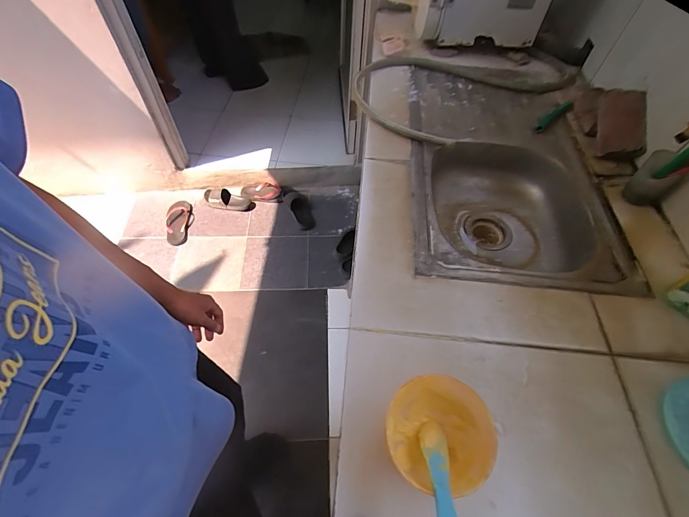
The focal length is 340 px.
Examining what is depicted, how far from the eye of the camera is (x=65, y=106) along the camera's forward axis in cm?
137.8

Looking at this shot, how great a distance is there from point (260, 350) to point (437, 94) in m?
1.08

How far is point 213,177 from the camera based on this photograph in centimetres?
176.0

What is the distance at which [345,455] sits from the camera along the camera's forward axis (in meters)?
0.44

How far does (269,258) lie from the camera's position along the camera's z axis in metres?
1.63

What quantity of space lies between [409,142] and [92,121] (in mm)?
1410

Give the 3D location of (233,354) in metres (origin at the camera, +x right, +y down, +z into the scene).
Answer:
(-0.431, 0.373, 1.333)

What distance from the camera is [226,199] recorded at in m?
1.75

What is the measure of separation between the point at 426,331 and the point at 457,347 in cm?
4.9

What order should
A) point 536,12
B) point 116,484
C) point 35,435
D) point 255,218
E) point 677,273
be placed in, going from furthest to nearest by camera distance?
1. point 255,218
2. point 536,12
3. point 677,273
4. point 116,484
5. point 35,435

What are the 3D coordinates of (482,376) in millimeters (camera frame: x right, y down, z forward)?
(197, 169, 491)

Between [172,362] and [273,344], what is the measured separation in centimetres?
104.5

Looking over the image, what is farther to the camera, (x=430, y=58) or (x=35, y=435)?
(x=430, y=58)

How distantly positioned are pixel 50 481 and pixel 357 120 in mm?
1608

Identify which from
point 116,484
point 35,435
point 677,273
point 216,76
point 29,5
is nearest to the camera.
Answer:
point 35,435

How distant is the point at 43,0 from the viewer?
108.5cm

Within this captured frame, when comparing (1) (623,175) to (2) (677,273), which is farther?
(1) (623,175)

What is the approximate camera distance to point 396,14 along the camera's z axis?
116.9 cm

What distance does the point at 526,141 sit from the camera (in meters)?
0.81

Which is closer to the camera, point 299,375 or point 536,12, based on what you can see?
point 536,12

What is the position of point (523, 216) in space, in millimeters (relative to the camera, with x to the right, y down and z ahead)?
(431, -101, 824)

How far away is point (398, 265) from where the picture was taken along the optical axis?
0.59 metres

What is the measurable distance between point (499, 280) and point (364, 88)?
0.74 m
